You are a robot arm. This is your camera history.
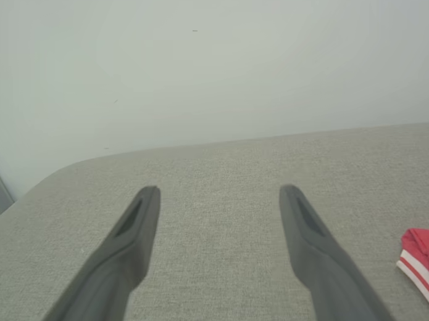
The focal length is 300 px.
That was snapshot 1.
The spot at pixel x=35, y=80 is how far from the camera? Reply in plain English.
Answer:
Roughly 71.4 centimeters.
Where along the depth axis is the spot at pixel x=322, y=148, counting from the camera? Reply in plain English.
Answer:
I'd say 40.7 centimeters.
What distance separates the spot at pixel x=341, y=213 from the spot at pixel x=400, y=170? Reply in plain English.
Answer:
10.5 centimeters or so.
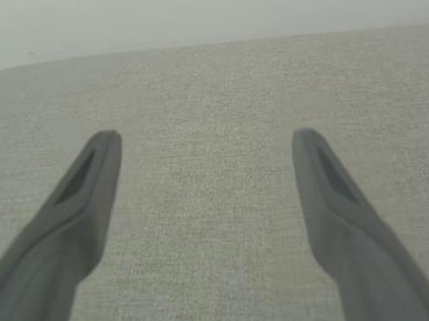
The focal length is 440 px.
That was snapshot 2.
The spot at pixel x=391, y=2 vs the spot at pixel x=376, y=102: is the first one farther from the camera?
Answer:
Yes
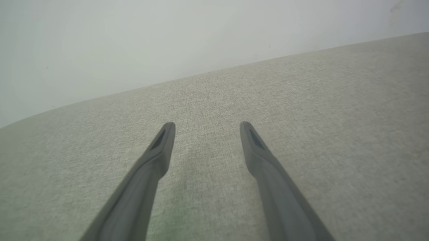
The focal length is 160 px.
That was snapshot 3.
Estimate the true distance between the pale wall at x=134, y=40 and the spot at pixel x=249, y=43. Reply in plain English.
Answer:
Estimated: 25.5 centimeters.
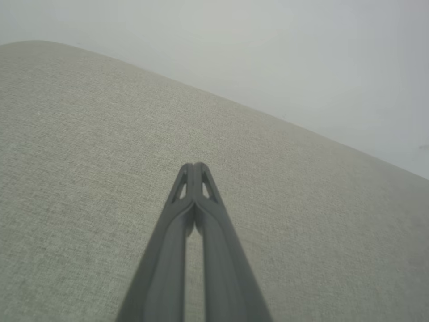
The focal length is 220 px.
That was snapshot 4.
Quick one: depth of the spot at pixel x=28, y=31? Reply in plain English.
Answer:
Close to 57.8 centimeters.
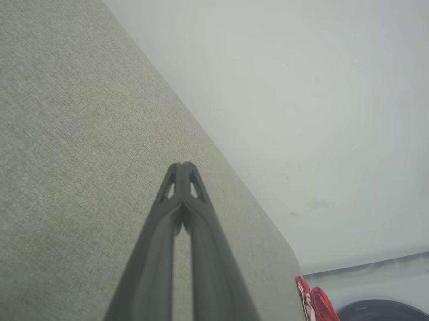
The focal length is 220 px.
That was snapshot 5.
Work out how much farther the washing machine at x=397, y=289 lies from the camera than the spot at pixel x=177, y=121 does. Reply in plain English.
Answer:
64.4 centimeters.
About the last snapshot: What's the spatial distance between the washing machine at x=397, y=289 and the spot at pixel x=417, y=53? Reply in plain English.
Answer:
About 97.4 centimeters, straight-line.
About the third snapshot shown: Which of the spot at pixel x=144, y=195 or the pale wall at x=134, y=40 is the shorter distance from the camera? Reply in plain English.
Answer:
The spot at pixel x=144, y=195, I think.
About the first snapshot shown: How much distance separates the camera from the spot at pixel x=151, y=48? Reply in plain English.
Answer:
Close to 63.9 centimeters.
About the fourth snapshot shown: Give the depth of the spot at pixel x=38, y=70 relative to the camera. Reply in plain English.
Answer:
Around 29.8 centimeters.
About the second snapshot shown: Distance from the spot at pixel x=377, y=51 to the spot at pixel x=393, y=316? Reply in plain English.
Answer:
approx 35.9 centimeters
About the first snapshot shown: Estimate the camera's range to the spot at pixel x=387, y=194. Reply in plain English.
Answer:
I'd estimate 29.0 centimeters.
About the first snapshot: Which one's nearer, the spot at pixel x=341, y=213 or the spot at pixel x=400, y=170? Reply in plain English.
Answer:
The spot at pixel x=341, y=213 is nearer the lens.
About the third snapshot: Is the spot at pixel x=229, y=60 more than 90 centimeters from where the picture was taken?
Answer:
No
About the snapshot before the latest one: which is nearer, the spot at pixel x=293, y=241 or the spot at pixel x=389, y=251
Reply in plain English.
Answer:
The spot at pixel x=293, y=241 is closest.
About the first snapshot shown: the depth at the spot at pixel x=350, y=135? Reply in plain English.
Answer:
Maybe 43.7 centimeters.
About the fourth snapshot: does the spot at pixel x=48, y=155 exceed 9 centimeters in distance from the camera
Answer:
Yes
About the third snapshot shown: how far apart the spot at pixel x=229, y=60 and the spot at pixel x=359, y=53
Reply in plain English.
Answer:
About 24.6 centimeters, straight-line.
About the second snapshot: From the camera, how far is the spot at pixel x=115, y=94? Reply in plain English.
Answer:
It's 38.4 centimeters away.
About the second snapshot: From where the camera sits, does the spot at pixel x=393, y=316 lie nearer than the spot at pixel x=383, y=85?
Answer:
Yes
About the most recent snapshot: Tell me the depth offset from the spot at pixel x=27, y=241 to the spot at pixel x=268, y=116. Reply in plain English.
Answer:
54.1 centimeters more distance.
